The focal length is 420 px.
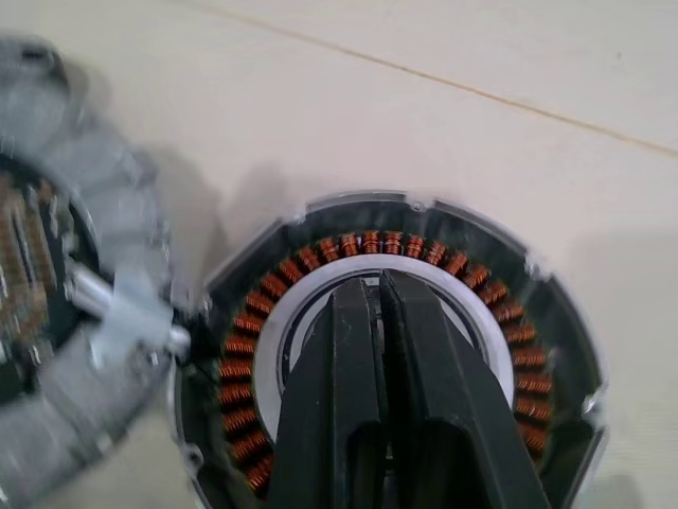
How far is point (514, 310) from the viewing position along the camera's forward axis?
4.15 inches

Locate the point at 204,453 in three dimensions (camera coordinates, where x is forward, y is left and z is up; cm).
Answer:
(9.9, 3.1, -4.7)

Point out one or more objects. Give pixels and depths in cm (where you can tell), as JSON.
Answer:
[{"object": "housing", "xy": [266, 319], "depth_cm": 11.9}, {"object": "lid", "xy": [64, 319]}]

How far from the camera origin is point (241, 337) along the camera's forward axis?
0.112m

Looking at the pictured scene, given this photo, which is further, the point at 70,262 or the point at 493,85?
the point at 493,85

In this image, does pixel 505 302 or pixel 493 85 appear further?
pixel 493 85

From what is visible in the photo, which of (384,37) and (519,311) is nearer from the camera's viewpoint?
(519,311)

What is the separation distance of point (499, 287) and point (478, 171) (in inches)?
2.00

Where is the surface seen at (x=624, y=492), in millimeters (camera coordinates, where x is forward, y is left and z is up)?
(92, -65, -53)

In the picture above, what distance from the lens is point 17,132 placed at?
0.112 metres

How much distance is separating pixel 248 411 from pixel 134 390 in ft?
0.090

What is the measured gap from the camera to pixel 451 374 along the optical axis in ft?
0.205

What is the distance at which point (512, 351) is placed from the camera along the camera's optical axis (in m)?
0.106

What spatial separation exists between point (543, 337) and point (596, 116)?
4.25 inches

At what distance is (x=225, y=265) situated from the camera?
11.9cm

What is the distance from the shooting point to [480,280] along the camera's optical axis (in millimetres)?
108

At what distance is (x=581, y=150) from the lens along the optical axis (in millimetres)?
151
